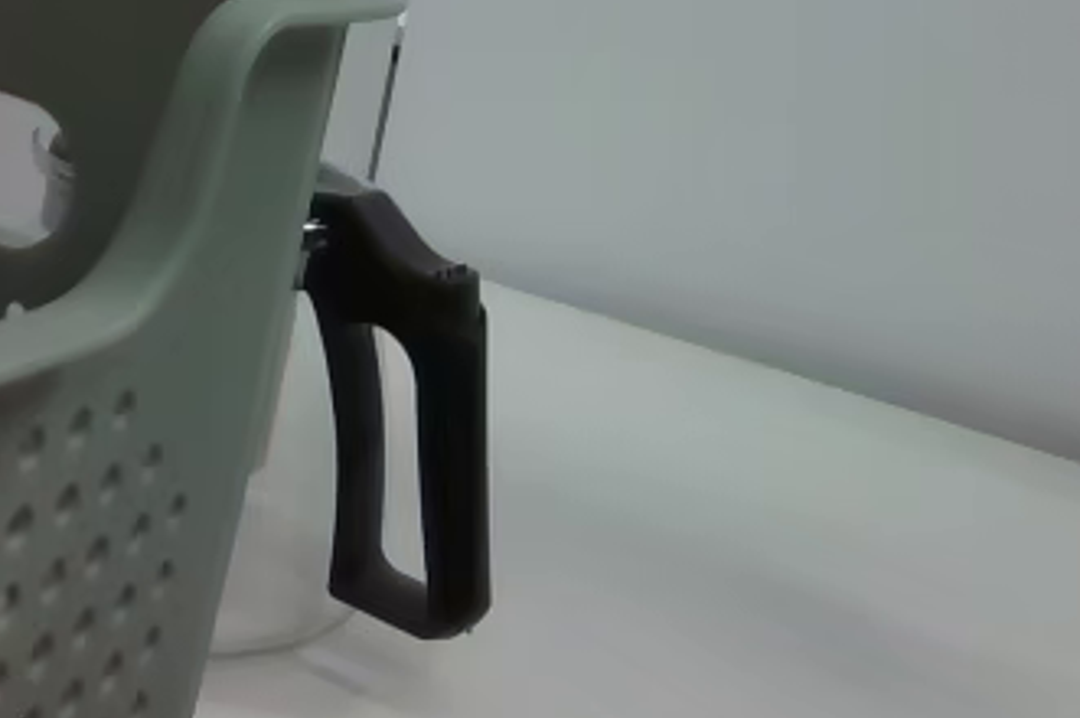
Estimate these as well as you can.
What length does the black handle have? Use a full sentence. The physical length of the black handle comes to roughly 10.6 centimeters.
